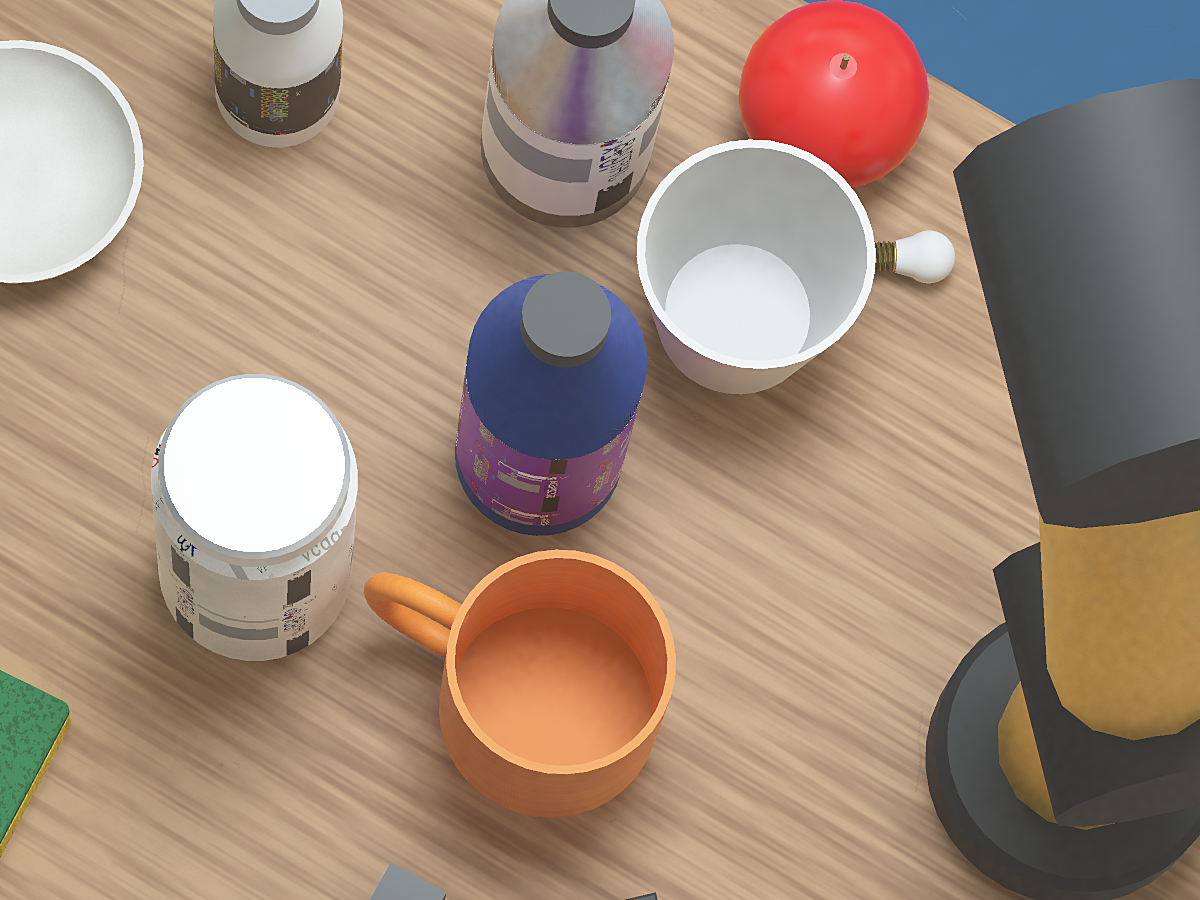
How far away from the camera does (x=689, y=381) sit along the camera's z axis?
187.9 centimetres

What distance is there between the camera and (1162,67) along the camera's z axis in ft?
9.091

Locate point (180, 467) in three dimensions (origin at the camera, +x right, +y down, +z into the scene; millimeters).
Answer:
(-142, 6, 1703)

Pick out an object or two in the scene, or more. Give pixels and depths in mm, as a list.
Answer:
- mug [543, 676]: 1842 mm
- cup [753, 263]: 1889 mm

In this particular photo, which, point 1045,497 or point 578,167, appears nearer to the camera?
point 1045,497

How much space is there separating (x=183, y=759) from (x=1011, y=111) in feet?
3.431

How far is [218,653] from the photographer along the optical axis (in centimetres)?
183.4

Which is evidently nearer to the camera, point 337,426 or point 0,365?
point 337,426

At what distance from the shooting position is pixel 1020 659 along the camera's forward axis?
66.55 inches

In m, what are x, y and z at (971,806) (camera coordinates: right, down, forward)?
(0.133, 0.128, 1.808)

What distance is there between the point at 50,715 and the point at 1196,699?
434 mm

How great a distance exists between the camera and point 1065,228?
1201 millimetres

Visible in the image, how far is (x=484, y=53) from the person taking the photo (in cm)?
190.8

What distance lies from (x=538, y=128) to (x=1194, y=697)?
343 mm

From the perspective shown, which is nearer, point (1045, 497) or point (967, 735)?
point (1045, 497)

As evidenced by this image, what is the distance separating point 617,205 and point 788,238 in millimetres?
66

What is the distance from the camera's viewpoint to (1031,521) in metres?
1.873

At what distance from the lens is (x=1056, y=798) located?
167.8 centimetres
